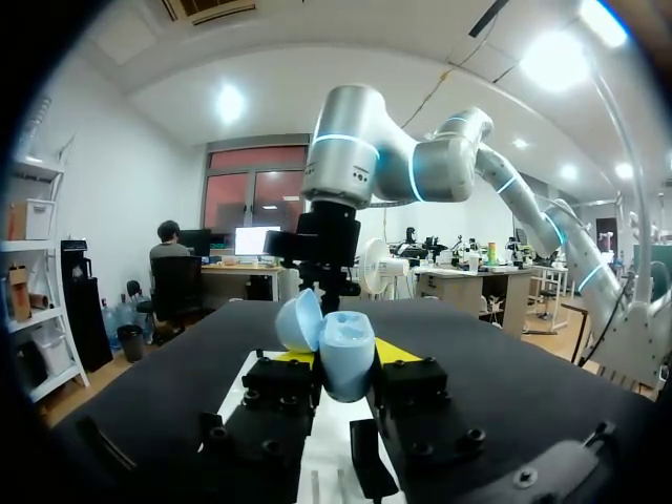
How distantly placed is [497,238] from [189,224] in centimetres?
468.4

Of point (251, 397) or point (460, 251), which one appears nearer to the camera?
point (251, 397)

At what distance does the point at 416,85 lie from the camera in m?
1.58

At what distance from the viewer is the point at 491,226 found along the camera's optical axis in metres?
2.89

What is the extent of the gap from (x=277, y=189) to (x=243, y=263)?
48.33 inches

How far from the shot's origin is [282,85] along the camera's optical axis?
161.9 centimetres

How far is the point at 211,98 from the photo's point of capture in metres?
1.55

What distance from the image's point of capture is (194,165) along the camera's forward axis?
2574mm

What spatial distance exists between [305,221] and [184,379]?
10.70 inches

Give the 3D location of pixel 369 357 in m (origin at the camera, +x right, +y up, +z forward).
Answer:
(0.010, -0.046, 0.093)

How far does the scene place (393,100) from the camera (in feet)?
6.19

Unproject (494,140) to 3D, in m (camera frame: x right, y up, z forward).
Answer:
(2.071, 1.634, 2.260)

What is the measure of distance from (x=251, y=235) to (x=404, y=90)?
7.513 ft

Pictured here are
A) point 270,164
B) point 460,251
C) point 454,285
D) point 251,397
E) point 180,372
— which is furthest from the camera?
point 270,164

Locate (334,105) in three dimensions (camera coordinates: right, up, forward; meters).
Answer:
(-0.016, 0.210, 0.254)

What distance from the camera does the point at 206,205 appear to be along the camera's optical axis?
2.76 metres

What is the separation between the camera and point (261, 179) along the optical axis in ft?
9.28

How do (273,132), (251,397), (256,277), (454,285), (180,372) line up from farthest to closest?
1. (273,132)
2. (256,277)
3. (454,285)
4. (180,372)
5. (251,397)

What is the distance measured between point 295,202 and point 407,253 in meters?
1.76

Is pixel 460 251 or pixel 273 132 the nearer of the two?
pixel 460 251

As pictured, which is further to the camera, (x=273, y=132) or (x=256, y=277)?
(x=273, y=132)

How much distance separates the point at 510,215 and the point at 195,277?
4267mm

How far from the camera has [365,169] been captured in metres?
0.27
